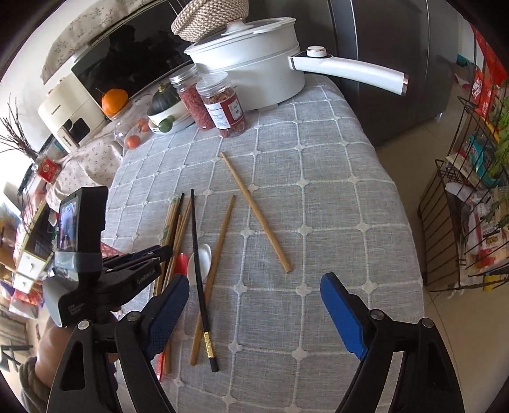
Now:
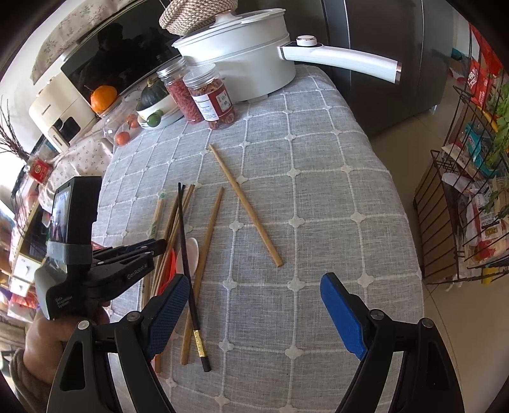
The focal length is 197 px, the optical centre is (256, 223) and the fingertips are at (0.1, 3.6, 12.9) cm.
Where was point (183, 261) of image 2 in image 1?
[195, 265]
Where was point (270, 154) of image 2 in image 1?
[281, 163]
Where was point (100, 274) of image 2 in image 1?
[110, 280]
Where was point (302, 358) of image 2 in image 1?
[308, 359]
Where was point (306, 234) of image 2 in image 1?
[314, 242]
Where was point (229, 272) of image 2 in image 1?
[240, 276]
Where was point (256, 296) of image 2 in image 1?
[265, 300]
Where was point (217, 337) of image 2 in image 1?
[227, 339]
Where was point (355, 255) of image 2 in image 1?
[360, 263]
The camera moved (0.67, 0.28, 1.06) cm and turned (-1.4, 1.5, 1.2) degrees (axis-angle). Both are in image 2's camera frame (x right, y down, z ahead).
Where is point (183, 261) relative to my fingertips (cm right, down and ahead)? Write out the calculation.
Same point in image 1: (195, 265)
Lens distortion: small
With the camera's turn undone = (195, 265) rotated by (1.4, -1.5, -1.2) degrees = (190, 262)
Parallax in x = 190 - 183 = 7 px, too small to triangulate
Depth: about 21.9 cm
Right of the camera: about -8.6 cm
Down from the camera: about 4.5 cm
From the fingertips = (right, down, depth) - fingertips = (-8.6, 4.5, 21.9) - (0.1, 3.6, 12.9) = (-8.7, 0.9, 9.0) cm
Would the fingertips close on that exact spot? no
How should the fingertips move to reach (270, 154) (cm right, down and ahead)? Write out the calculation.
Same point in image 1: (281, 163)
Lens distortion: small
With the camera's turn undone = (281, 163) rotated by (1.4, -1.5, -1.2) degrees = (275, 157)
Parallax in x = 275 - 270 = 5 px, too small to triangulate
Depth: about 26.9 cm
Right of the camera: about 2.1 cm
Down from the camera: about -10.0 cm
From the fingertips = (right, down, depth) - fingertips = (2.1, -10.0, 26.9) - (0.1, 3.6, 12.9) = (2.0, -13.6, 14.0) cm
Would the fingertips close on that exact spot? no
